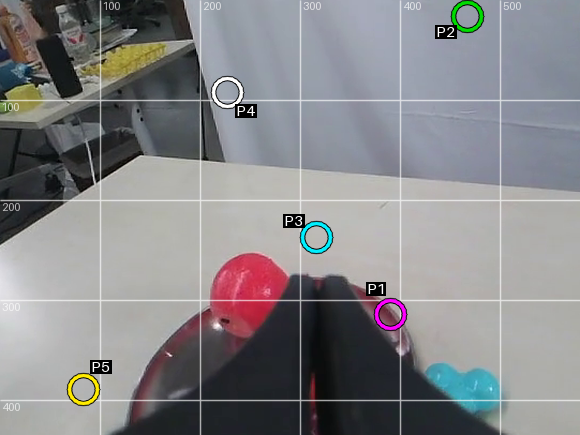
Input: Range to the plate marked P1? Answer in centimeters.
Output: 51.2 centimetres
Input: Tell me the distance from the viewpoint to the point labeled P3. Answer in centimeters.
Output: 67.7 centimetres
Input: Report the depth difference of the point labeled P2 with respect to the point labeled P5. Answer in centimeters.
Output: 31.2 centimetres
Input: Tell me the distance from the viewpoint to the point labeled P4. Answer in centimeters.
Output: 106.0 centimetres
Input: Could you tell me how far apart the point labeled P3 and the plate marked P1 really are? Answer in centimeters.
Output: 18.9 centimetres
